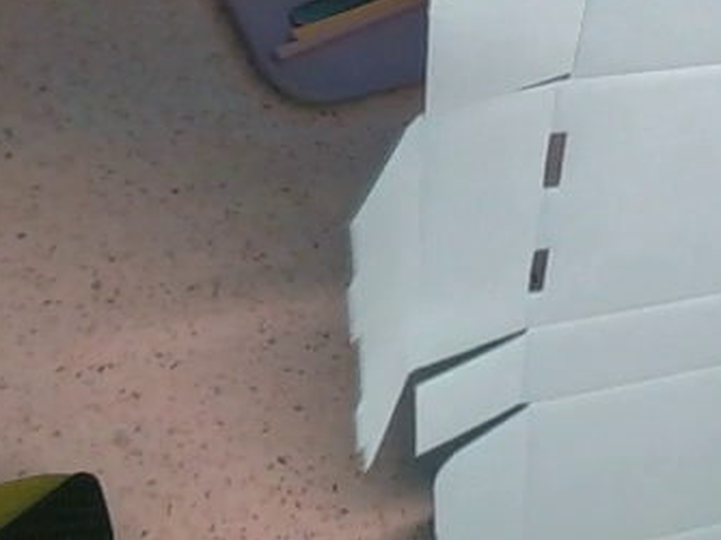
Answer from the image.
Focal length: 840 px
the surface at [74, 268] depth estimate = 40.4 cm.
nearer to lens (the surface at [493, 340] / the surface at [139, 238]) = The surface at [493, 340].
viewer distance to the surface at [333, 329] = 44.6 cm.
